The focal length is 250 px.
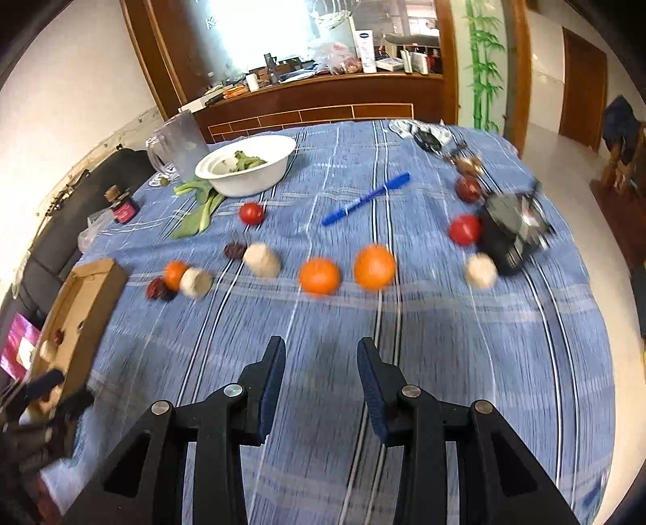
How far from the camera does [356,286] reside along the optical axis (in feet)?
0.683

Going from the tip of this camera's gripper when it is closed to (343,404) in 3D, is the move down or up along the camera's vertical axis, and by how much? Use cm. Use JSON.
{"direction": "down", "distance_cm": 4.8}

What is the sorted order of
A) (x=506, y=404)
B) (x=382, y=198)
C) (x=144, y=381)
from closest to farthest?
(x=506, y=404) → (x=144, y=381) → (x=382, y=198)

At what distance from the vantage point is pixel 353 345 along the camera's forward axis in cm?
17.7

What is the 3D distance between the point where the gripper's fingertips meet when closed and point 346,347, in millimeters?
54

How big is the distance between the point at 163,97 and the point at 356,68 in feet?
3.864

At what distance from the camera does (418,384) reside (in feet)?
0.484

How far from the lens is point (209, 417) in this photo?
61 millimetres

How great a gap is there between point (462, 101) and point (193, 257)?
3.180 ft

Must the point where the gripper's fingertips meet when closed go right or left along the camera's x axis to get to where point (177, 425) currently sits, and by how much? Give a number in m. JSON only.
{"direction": "left", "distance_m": 0.047}

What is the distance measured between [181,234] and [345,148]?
0.963ft

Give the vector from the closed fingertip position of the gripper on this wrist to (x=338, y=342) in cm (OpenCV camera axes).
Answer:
(1.4, 1.1, 5.2)

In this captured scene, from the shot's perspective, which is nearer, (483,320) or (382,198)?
(483,320)

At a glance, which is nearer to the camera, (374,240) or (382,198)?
(374,240)

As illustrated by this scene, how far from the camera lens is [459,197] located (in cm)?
25.1

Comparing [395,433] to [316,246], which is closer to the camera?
[395,433]

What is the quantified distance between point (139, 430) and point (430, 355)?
17.2cm

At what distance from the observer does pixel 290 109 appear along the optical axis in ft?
2.493

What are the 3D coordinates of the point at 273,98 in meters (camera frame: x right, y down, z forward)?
(-0.170, -0.675, 0.741)

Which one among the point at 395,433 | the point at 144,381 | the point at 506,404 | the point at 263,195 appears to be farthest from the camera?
the point at 263,195

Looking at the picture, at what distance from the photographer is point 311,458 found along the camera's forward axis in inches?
5.16

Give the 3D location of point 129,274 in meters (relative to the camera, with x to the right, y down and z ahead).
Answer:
(-0.291, -0.006, 0.299)

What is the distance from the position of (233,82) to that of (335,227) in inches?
48.30

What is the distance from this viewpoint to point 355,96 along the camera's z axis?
2.143ft

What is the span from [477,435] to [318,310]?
6.27 inches

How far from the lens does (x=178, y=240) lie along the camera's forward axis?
0.289 meters

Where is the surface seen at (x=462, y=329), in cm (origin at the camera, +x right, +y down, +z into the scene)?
(10.6, 3.7, 15.9)
